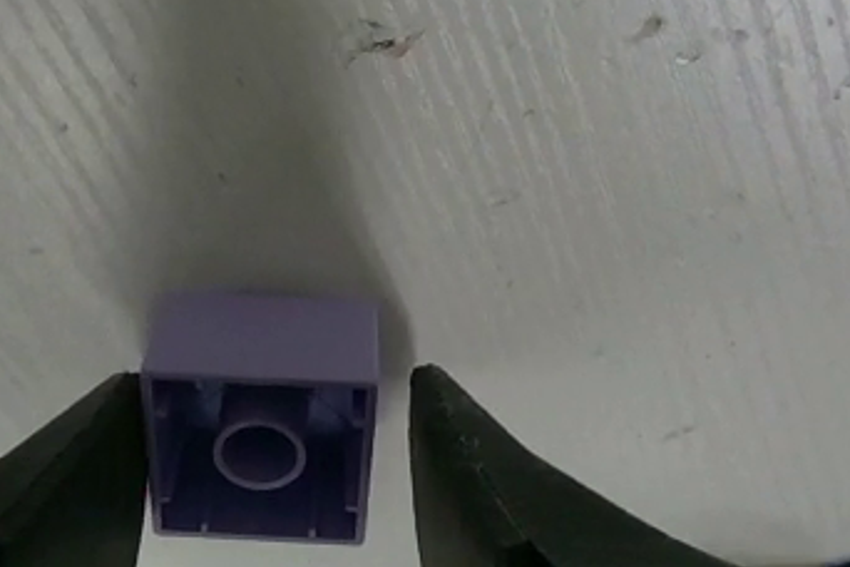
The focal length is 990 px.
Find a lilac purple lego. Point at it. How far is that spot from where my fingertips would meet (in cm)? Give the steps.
Where the fingertips would meet: at (278, 393), depth ≈ 14.9 cm
Lilac purple lego: at (262, 384), depth ≈ 12.8 cm
Ahead = object depth − fingertip depth = 12.8 − 14.9 = -2.1 cm
Right of the fingertips ≈ -0.1 cm
Down from the fingertips ≈ -0.4 cm
Total distance = √(ahead² + right² + down²) = √((-2.1)² + (-0.1)² + (-0.4)²) = 2.1 cm
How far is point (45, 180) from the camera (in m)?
0.14
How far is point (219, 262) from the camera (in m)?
0.15
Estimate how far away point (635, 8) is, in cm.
12.6
